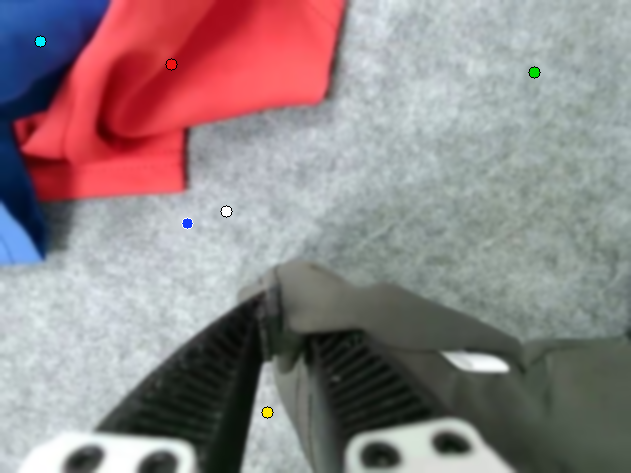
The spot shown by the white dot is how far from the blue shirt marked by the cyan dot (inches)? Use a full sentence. Taking depth into account, the blue shirt marked by the cyan dot and the spot shown by the white dot are 3.6 in apart.
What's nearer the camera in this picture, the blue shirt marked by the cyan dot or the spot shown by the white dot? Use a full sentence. When the blue shirt marked by the cyan dot and the spot shown by the white dot are compared by distance to the camera, the closer is the blue shirt marked by the cyan dot.
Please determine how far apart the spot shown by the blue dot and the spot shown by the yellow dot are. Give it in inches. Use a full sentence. The real-world distance between the spot shown by the blue dot and the spot shown by the yellow dot is approximately 3.7 in.
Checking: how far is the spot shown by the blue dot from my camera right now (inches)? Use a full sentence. From where the picture was taken, the spot shown by the blue dot is about 7.7 in away.
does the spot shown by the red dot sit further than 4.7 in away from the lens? Yes.
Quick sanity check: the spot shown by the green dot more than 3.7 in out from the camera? Yes.
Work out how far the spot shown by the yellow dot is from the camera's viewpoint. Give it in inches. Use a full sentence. Looking through the camera, the spot shown by the yellow dot is about 8.2 in away.
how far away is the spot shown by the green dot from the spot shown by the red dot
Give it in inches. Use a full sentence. The 3D distance between the spot shown by the red dot and the spot shown by the green dot comes to 5.6 in.
